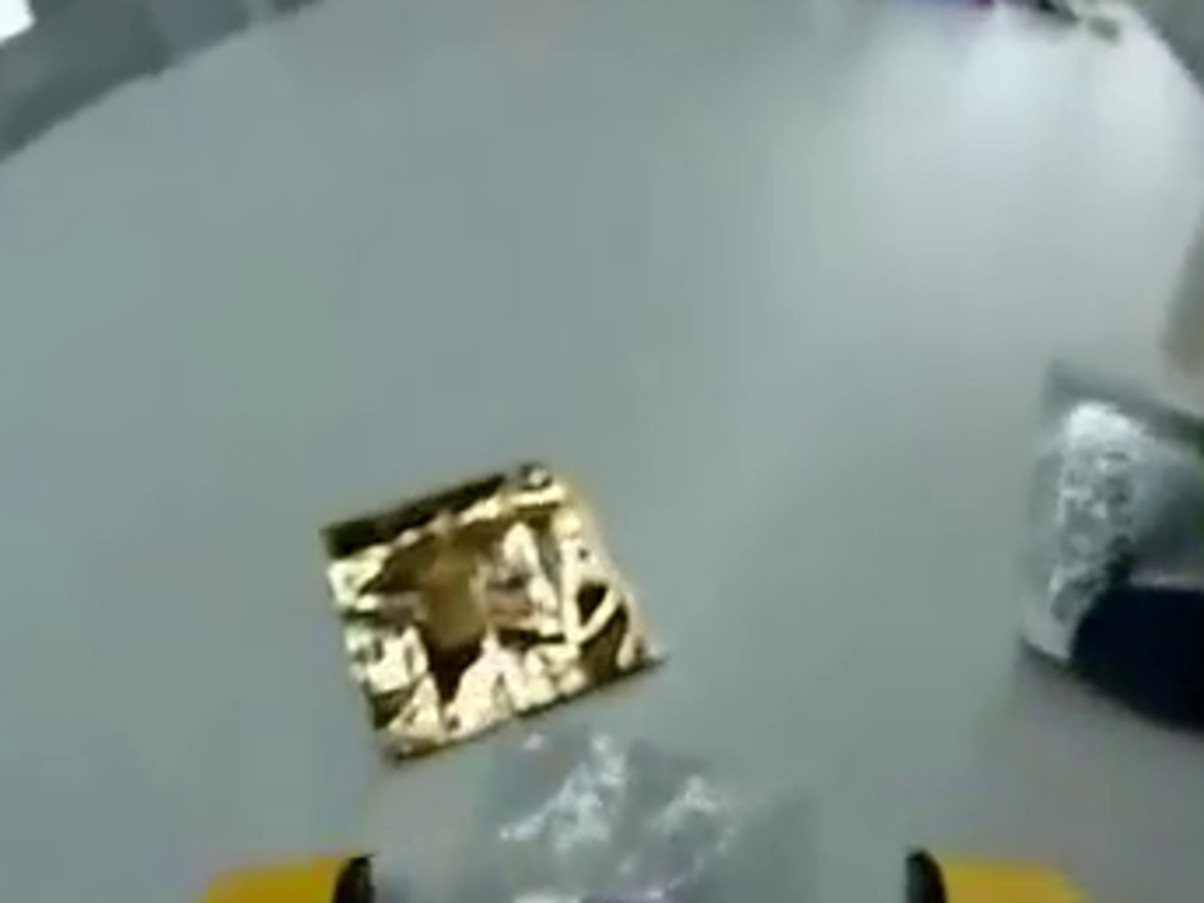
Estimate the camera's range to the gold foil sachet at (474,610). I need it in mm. 162
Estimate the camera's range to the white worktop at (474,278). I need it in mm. 245
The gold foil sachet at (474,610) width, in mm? 63
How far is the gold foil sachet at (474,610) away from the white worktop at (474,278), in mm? 137
